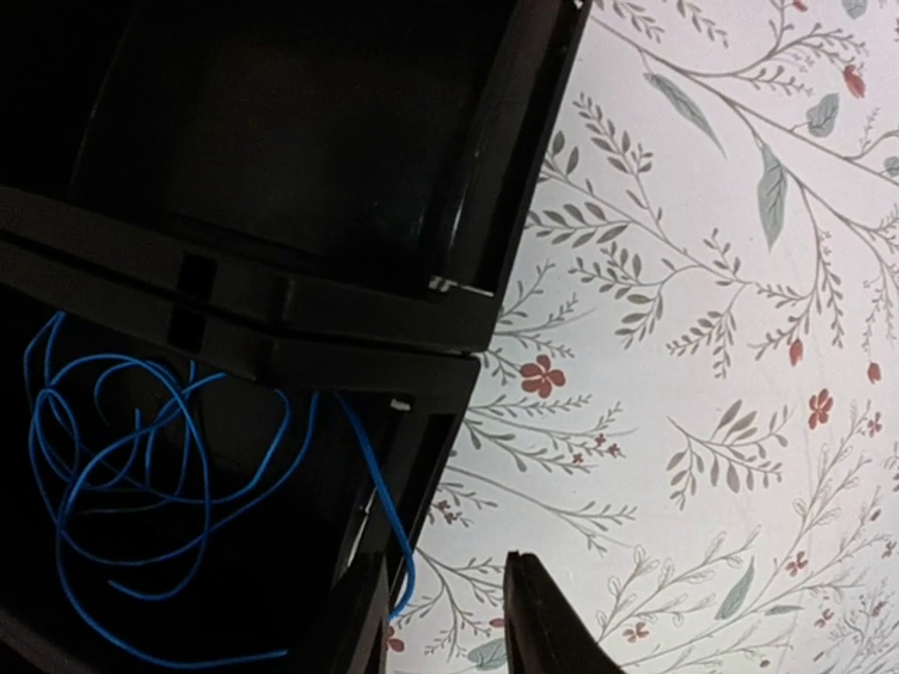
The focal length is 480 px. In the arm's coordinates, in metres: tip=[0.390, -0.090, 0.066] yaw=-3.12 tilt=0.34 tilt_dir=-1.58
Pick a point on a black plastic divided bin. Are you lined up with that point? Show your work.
Black plastic divided bin: at (316, 167)
Where the gripper would land: (445, 463)
Error right in the picture ~ -0.041 m
Error up in the picture ~ 0.099 m
Picture right, in the arm's axes = (cos(yaw), sin(yaw)) = (cos(-3.12), sin(-3.12)) = (-1.000, -0.022)
Picture up, in the arm's axes = (-sin(yaw), cos(yaw)) = (0.022, -1.000)
Move = error right * picture right + error up * picture up = -0.041 * (-1.000, -0.022) + 0.099 * (0.022, -1.000) = (0.043, -0.098) m
New position = tip + move = (0.390, -0.090) + (0.043, -0.098) = (0.433, -0.188) m
Length of the move = sqrt(0.043**2 + (-0.098)**2) = 0.107 m
Lined up (within 0.02 m)? 0.107 >= 0.02, so no
